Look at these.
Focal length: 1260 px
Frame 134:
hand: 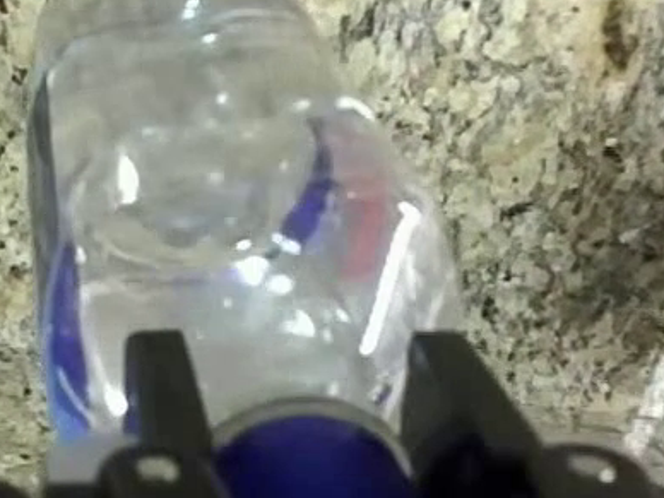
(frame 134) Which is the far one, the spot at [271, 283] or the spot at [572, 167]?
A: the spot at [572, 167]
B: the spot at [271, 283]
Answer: A: the spot at [572, 167]
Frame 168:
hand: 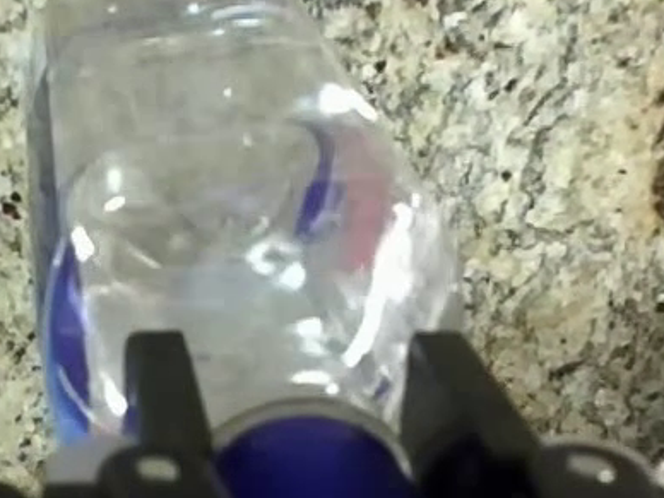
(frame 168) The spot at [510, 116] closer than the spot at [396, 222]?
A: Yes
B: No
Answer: B: No
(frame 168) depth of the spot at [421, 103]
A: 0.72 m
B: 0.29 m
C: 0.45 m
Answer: C: 0.45 m
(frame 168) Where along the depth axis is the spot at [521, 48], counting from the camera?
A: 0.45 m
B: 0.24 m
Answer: A: 0.45 m
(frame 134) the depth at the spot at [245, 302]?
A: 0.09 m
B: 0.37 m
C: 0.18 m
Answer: C: 0.18 m
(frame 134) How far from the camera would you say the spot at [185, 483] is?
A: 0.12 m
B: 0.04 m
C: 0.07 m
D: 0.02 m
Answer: A: 0.12 m
